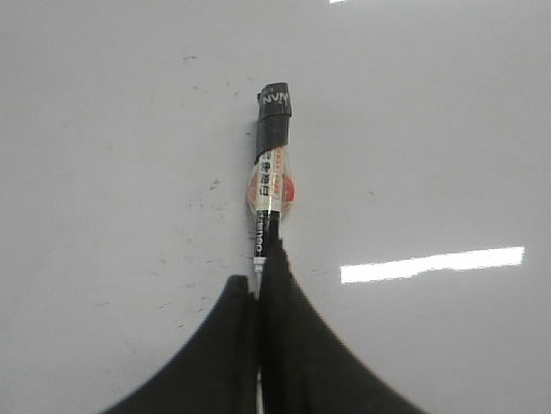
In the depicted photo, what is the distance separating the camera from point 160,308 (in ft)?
1.098

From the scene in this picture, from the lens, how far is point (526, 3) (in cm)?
35.7

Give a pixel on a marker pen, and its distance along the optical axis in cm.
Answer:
(270, 189), 31.9 cm

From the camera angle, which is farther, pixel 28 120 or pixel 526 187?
pixel 28 120

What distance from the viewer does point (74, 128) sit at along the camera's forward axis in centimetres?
35.9

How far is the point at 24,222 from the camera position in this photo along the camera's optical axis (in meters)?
0.349

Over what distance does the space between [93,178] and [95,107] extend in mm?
50

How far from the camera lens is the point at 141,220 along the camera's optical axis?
0.345 metres

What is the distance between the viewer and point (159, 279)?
0.338 meters

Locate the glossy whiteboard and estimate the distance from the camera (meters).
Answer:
[58, 171], 0.355 meters

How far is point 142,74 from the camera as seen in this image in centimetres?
36.4

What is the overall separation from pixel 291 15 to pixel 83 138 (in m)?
0.166

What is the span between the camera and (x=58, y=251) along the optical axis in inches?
13.58

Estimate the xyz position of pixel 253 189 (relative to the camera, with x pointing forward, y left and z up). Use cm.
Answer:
(32.8, 1.4, 1.1)

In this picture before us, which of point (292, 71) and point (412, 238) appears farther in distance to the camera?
point (292, 71)

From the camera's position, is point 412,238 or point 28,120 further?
point 28,120

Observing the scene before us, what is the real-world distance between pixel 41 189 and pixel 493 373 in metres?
0.307

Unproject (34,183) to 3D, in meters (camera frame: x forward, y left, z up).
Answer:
(0.354, 0.162, 0.016)
